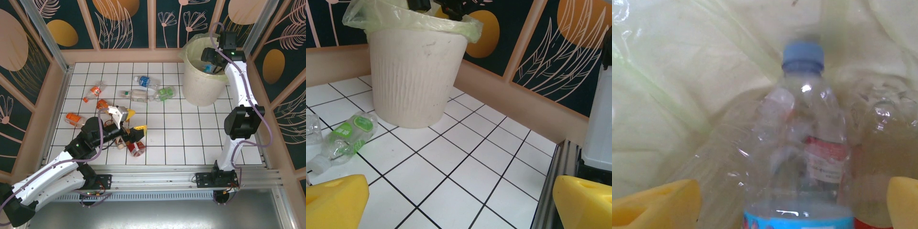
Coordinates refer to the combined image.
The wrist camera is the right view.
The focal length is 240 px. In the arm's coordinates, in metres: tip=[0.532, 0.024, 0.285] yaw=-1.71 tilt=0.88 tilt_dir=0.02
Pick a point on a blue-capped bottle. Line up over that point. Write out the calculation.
Blue-capped bottle: at (803, 160)
Going straight down, the gripper lands at: (798, 192)
Error right in the picture ≈ 0.003 m
Error up in the picture ≈ 0.014 m
Picture right, in the arm's axes = (cos(yaw), sin(yaw)) = (cos(-1.71), sin(-1.71)) = (-0.139, -0.990)
Picture up, in the arm's axes = (-sin(yaw), cos(yaw)) = (0.990, -0.139)
Move = error right × picture right + error up × picture up = 0.003 × (-0.139, -0.990) + 0.014 × (0.990, -0.139) = (0.013, -0.005) m
Target = tip + move = (0.532, 0.024) + (0.013, -0.005) = (0.545, 0.019) m
Length of the move = √(0.013² + (-0.005)²) = 0.014 m
Already lined up (within 0.02 m)? 0.014 < 0.02, so yes
